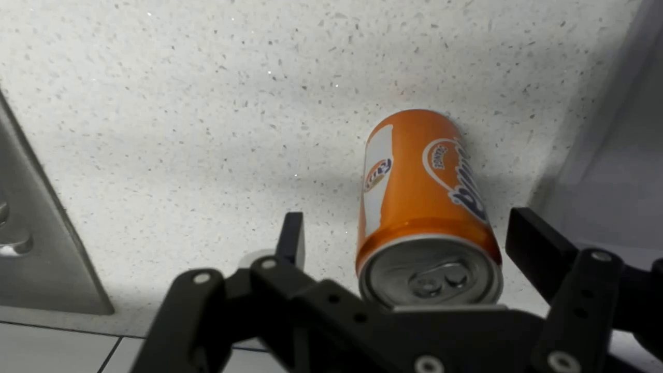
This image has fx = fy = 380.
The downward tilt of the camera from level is 53 deg.
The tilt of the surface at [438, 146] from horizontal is 89 deg.
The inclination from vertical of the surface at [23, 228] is 87 deg.
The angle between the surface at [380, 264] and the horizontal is 5 deg.
